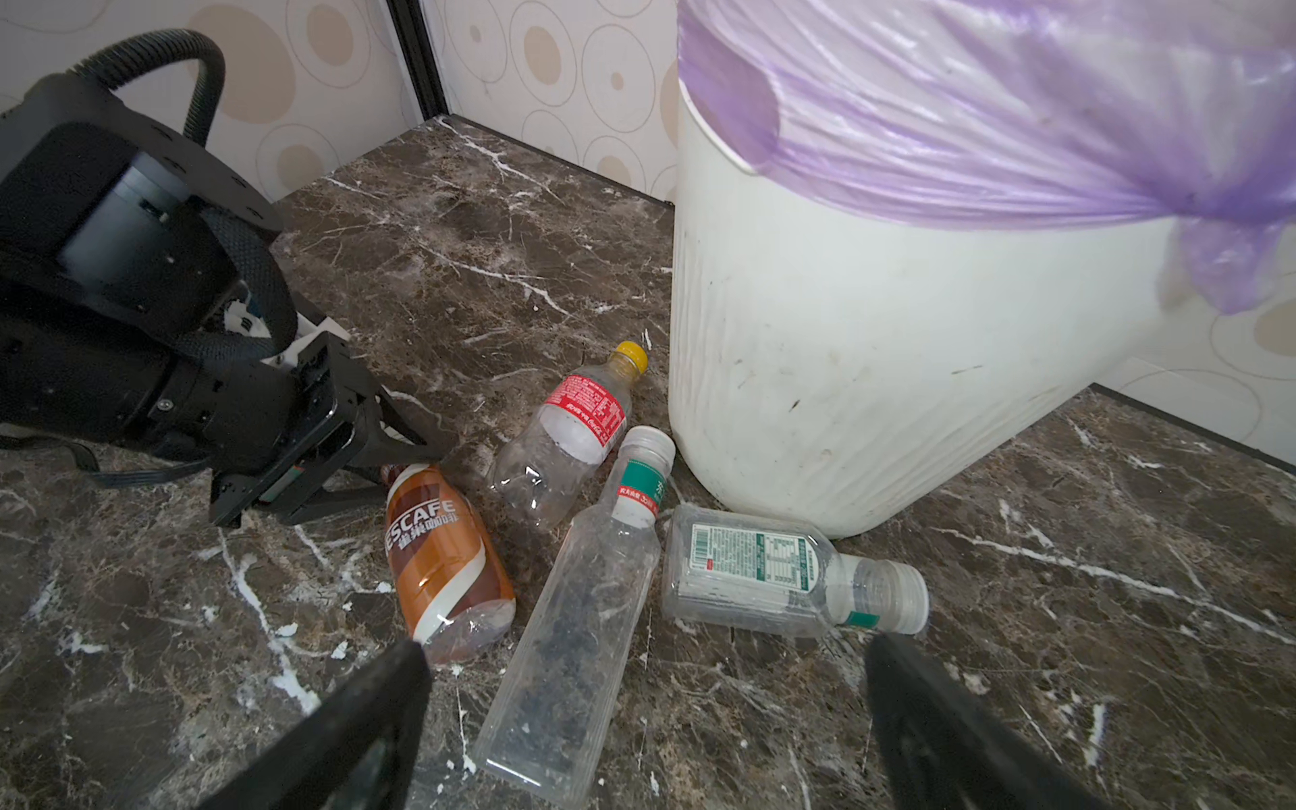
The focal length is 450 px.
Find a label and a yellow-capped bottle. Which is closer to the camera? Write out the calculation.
Label: pixel (582, 397), depth ≈ 32.5 cm
Yellow-capped bottle: pixel (542, 468), depth ≈ 29.6 cm
Comparison: 29.6 < 32.5
Closer to the camera: yellow-capped bottle
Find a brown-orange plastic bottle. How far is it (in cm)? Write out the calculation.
Pixel: (452, 580)
Endpoints: (412, 465), (475, 654)
Size in pixels = √((475 - 412)² + (654 - 465)²) = 199 px
True size ≈ 12.0 cm
Depth = focal length × true size / size in pixels = 450 × 12.0 / 199 = 27.1 cm
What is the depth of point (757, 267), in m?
0.183
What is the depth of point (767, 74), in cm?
13.6
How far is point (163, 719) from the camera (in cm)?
26.2
